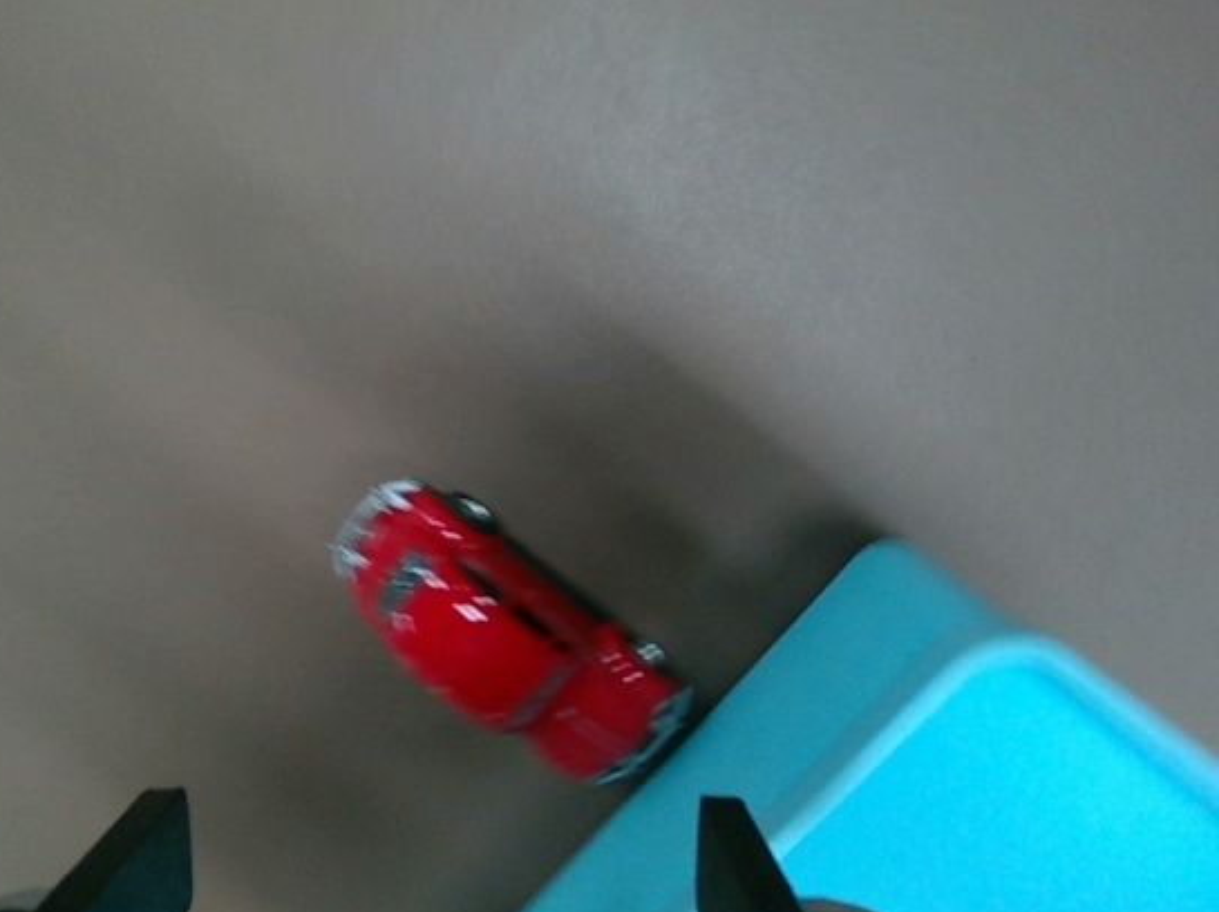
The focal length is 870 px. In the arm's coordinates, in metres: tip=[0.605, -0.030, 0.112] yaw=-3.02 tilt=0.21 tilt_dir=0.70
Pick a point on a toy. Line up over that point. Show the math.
Toy: pixel (508, 627)
Going straight down, the gripper lands at: (516, 652)
Offset right in the picture ≈ -0.002 m
Offset up in the picture ≈ 0.007 m
Picture right, in the arm's axes = (cos(yaw), sin(yaw)) = (cos(-3.02), sin(-3.02)) = (-0.993, -0.121)
Picture up, in the arm's axes = (-sin(yaw), cos(yaw)) = (0.121, -0.993)
Move = offset right * picture right + offset up * picture up = -0.002 * (-0.993, -0.121) + 0.007 * (0.121, -0.993) = (0.003, -0.007) m
Goal = tip + move = (0.605, -0.030) + (0.003, -0.007) = (0.608, -0.037) m
Length of the move = sqrt(0.003^2 + (-0.007)^2) = 0.008 m
Lined up before moving (within 0.02 m)? 0.008 < 0.02, so yes
